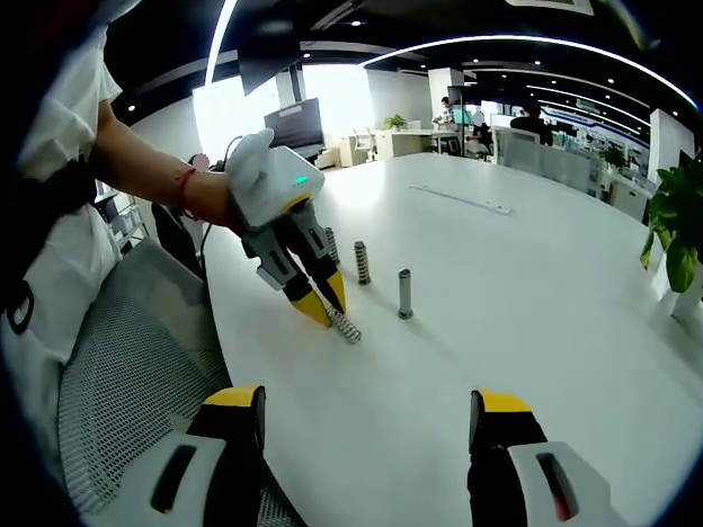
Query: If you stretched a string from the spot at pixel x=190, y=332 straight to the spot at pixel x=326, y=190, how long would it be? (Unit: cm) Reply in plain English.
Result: The estimated distance from the spot at pixel x=326, y=190 to the spot at pixel x=190, y=332 is 57.2 centimetres.
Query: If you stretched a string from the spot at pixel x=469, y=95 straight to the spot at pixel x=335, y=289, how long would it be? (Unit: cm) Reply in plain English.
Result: The estimated distance from the spot at pixel x=335, y=289 to the spot at pixel x=469, y=95 is 403.1 centimetres.
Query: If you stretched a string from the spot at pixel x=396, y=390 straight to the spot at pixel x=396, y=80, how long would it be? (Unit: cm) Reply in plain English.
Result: The estimated distance from the spot at pixel x=396, y=80 to the spot at pixel x=396, y=390 is 608.5 centimetres.
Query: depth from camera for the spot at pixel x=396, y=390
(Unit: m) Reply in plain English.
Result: The camera sees the spot at pixel x=396, y=390 at a depth of 0.183 metres.
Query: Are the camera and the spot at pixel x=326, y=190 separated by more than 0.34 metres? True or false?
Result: true
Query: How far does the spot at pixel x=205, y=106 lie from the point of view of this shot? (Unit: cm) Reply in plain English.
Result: The spot at pixel x=205, y=106 appears at a camera distance of 286.6 centimetres.
